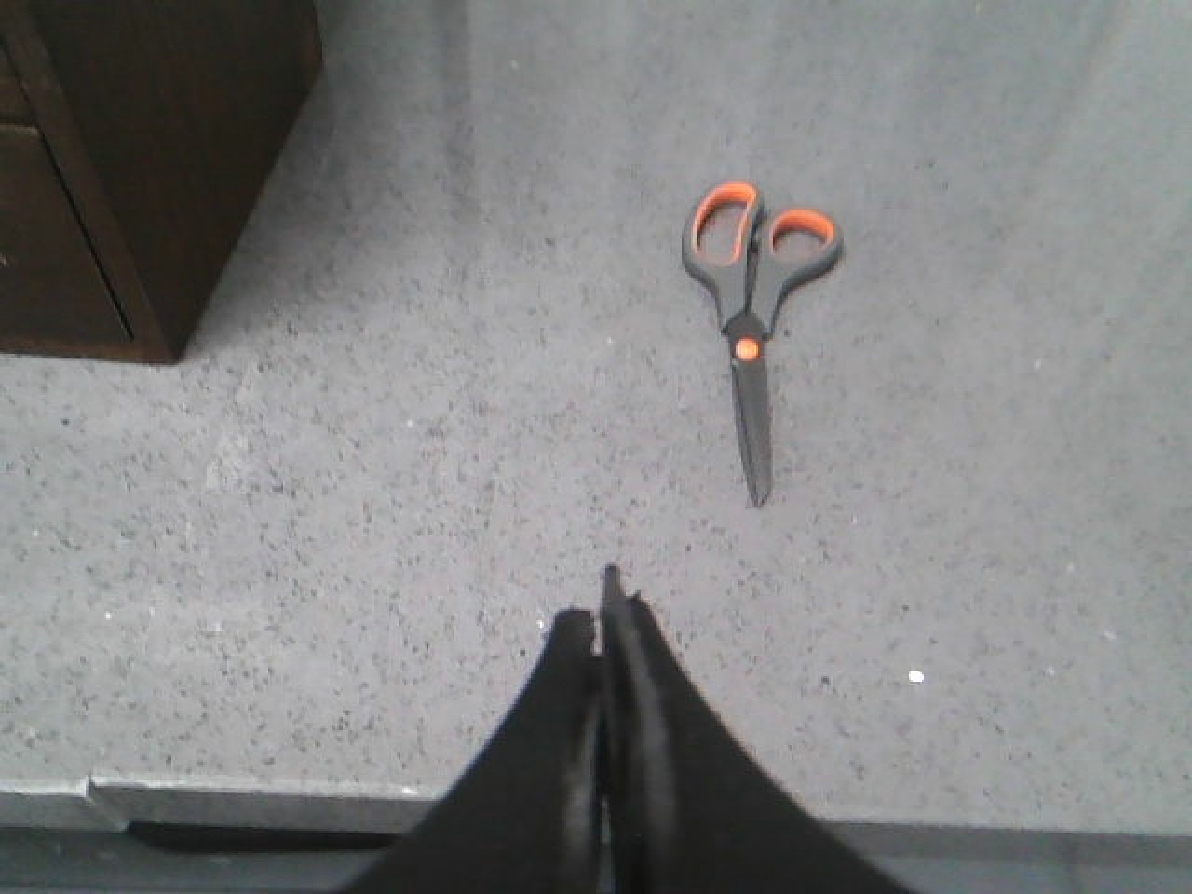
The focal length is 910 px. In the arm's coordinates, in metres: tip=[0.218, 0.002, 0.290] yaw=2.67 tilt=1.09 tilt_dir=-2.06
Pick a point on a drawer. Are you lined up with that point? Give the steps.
Drawer: at (56, 298)
Spot straight below the gripper: below the picture
Error right in the picture ~ -0.205 m
Error up in the picture ~ 0.219 m
Picture right, in the arm's axes = (cos(yaw), sin(yaw)) = (cos(2.67), sin(2.67)) = (-0.891, 0.454)
Picture up, in the arm's axes = (-sin(yaw), cos(yaw)) = (-0.454, -0.891)
Move = error right * picture right + error up * picture up = -0.205 * (-0.891, 0.454) + 0.219 * (-0.454, -0.891) = (0.083, -0.288) m
Target = tip + move = (0.218, 0.002) + (0.083, -0.288) = (0.301, -0.286) m
Length of the move = sqrt(0.083**2 + (-0.288)**2) = 0.300 m
Lined up (within 0.02 m)? 0.300 >= 0.02, so no
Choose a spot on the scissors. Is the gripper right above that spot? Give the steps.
Scissors: at (747, 284)
Spot straight below the gripper: below the picture
Error right in the picture ~ 0.075 m
Error up in the picture ~ 0.286 m
Picture right, in the arm's axes = (cos(yaw), sin(yaw)) = (cos(2.67), sin(2.67)) = (-0.891, 0.454)
Picture up, in the arm's axes = (-sin(yaw), cos(yaw)) = (-0.454, -0.891)
Move = error right * picture right + error up * picture up = 0.075 * (-0.891, 0.454) + 0.286 * (-0.454, -0.891) = (-0.197, -0.221) m
Target = tip + move = (0.218, 0.002) + (-0.197, -0.221) = (0.021, -0.219) m
Length of the move = sqrt((-0.197)**2 + (-0.221)**2) = 0.296 m
Lined up (within 0.02 m)? 0.296 >= 0.02, so no
